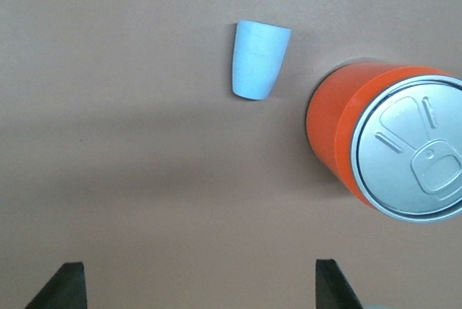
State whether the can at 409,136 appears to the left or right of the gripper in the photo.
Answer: right
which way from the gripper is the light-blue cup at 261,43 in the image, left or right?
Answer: right
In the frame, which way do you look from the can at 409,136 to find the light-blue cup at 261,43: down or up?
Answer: up
